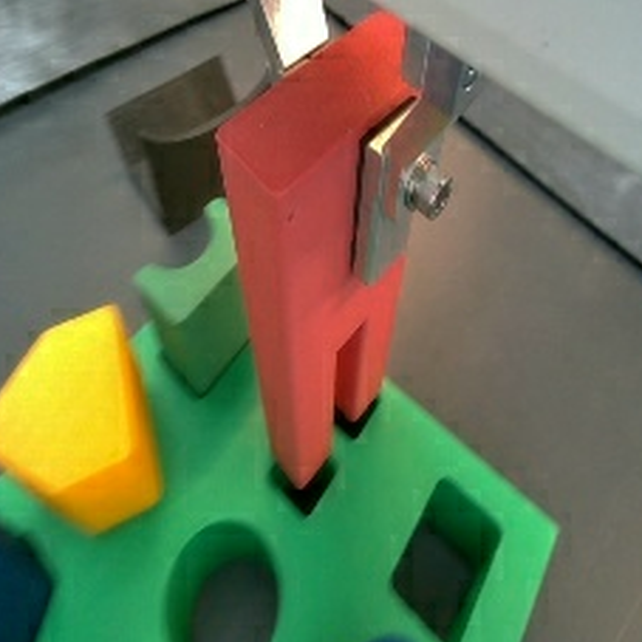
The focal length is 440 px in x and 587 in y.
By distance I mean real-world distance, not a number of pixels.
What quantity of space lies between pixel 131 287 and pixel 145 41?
28.0 cm

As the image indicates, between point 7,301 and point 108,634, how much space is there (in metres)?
0.239

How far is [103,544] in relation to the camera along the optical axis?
209 mm

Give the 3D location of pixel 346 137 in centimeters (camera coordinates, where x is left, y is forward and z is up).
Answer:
(-0.7, 12.1, 3.8)

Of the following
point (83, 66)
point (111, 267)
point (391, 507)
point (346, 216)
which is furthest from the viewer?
point (83, 66)

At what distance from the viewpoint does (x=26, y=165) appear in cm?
41.1

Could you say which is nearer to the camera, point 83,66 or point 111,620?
point 111,620

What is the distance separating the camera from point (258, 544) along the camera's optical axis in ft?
0.734

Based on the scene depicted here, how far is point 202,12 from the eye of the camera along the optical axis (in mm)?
533

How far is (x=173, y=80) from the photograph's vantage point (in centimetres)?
41.4

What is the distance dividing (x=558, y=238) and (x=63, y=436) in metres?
0.374

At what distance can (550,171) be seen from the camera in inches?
15.62

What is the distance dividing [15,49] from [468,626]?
1.808 feet

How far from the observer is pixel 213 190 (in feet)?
1.235

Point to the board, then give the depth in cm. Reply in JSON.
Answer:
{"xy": [482, 513], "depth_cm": 22.1}

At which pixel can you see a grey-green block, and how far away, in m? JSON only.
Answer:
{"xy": [202, 315], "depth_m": 0.216}

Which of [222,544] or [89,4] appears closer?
[222,544]

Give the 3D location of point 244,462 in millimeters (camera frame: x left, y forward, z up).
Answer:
(39, 228, -55)

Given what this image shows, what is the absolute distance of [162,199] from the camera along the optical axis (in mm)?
347
